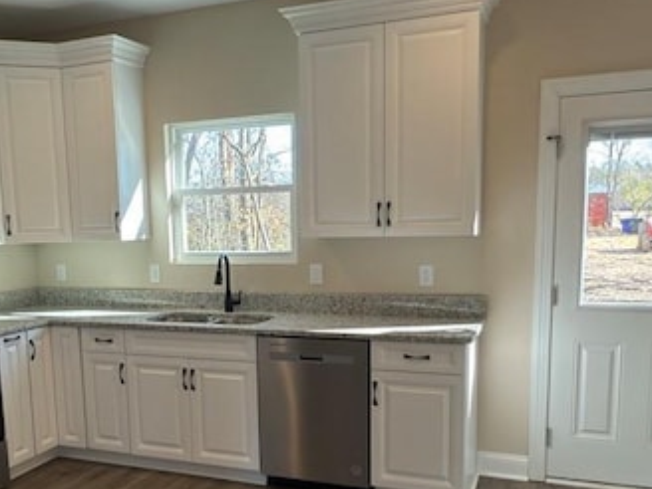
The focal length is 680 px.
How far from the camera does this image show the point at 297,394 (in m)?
3.43

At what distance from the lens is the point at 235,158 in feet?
13.9

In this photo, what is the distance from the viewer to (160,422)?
368 centimetres

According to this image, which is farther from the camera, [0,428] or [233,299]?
[233,299]

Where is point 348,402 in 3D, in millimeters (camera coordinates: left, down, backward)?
(-107, 797, -3356)

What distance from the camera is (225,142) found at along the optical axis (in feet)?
14.0

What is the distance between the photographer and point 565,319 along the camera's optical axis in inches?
143

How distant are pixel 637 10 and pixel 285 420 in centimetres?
259

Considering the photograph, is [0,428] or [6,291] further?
[6,291]

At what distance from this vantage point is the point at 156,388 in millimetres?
3682

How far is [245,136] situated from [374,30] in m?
1.08

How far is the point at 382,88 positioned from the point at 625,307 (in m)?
1.63

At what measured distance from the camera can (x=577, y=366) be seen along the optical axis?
3.62 m

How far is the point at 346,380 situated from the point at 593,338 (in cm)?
129

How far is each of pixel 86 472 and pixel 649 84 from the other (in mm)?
3576

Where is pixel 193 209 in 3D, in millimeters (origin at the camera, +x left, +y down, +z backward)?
(860, -215, -4331)

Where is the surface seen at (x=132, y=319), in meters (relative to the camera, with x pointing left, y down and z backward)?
(1.15, 0.44, -3.86)

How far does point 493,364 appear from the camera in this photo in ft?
12.3

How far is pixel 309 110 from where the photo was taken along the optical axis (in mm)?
3648

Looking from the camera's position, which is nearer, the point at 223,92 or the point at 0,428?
the point at 0,428

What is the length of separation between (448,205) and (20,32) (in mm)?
3049
